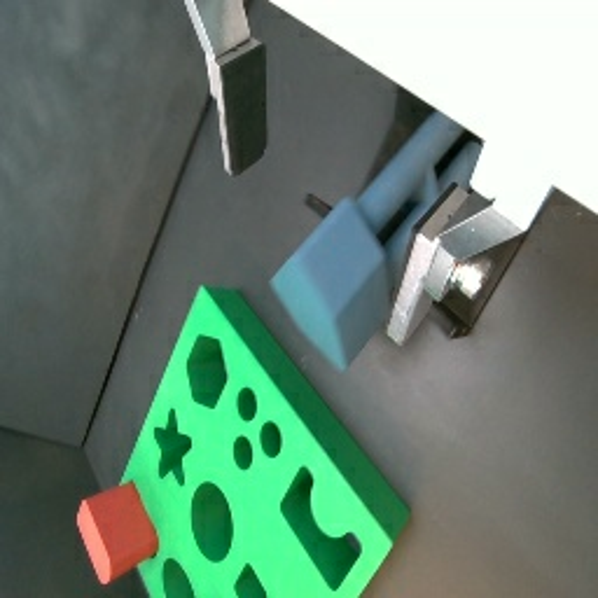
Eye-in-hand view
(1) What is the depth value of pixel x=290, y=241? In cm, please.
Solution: 35.3
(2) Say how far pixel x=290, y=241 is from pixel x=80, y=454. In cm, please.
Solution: 40.4
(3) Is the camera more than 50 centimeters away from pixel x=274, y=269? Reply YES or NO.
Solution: NO
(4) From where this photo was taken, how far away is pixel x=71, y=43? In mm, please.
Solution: 372
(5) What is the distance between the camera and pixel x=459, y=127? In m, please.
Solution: 0.230
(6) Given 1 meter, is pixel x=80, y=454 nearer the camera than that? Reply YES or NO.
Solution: YES
